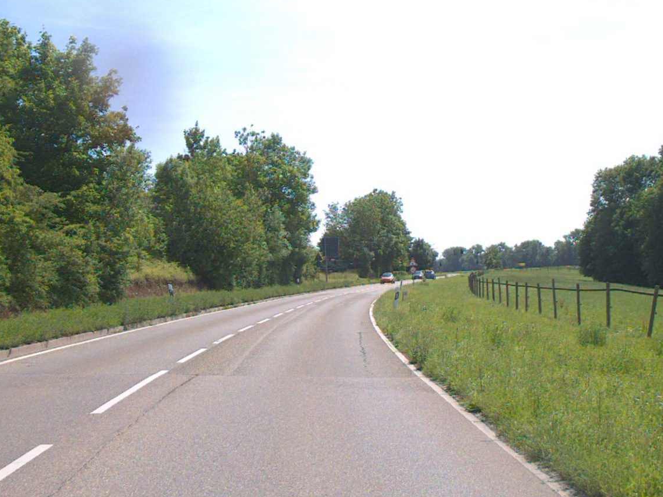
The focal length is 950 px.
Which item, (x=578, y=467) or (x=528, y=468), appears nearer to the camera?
(x=578, y=467)

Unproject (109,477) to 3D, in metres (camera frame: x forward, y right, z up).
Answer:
(6.80, -1.62, -1.59)

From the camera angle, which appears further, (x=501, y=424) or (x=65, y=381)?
(x=65, y=381)

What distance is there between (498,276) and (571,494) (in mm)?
41023

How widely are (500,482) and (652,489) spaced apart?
1.15 meters

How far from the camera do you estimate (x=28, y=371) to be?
559 inches

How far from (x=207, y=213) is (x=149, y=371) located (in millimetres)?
47830

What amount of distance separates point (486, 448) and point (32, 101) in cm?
3897

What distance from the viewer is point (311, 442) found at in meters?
8.42

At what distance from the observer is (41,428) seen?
9030 mm

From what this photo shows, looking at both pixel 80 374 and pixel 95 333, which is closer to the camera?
pixel 80 374

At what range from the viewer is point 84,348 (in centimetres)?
1876

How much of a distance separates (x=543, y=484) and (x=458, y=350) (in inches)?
312

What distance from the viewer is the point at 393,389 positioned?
12.4 meters

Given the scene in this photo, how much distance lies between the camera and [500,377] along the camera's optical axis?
11694mm

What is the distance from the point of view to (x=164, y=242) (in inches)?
2200

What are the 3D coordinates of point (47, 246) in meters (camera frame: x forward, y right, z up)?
(33.26, -10.10, 0.06)

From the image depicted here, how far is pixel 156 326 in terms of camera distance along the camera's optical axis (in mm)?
26306

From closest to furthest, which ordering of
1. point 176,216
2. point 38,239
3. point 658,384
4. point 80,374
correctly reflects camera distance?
point 658,384 < point 80,374 < point 38,239 < point 176,216

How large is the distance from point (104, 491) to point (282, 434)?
2597 millimetres

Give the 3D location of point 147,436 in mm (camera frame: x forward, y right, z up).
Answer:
(8609, -1688, -1647)

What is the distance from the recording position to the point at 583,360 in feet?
50.5

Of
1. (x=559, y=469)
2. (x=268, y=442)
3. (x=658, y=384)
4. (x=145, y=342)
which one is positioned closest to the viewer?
(x=559, y=469)
